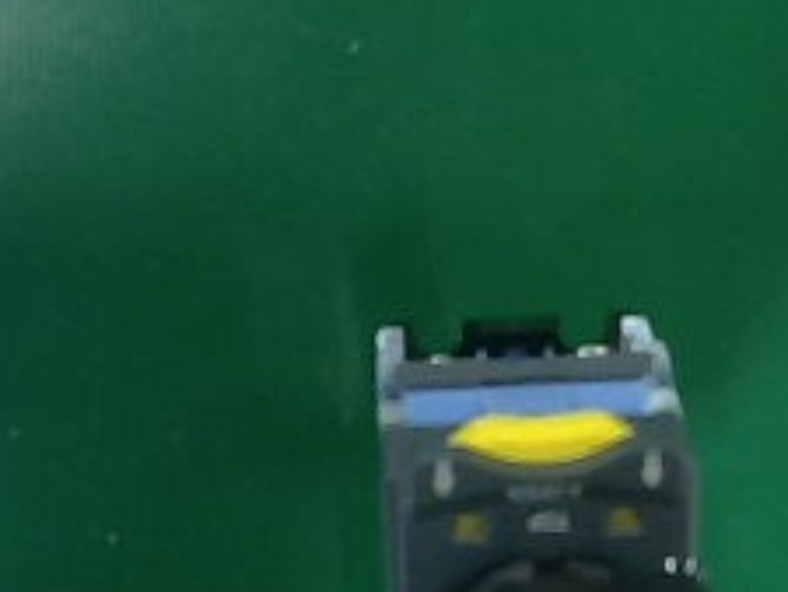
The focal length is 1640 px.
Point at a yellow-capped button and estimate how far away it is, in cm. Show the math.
Location: (541, 443)
Edges: (450, 442), (631, 435)
Size in the image = √((631 - 450)² + (442 - 435)²) = 181 px
True size ≈ 1.7 cm
Distance = focal length · true size / size in the image = 1640 · 1.7 / 181 = 15.4 cm
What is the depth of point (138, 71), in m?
0.196
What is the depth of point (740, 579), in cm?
21.0
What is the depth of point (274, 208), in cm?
20.0
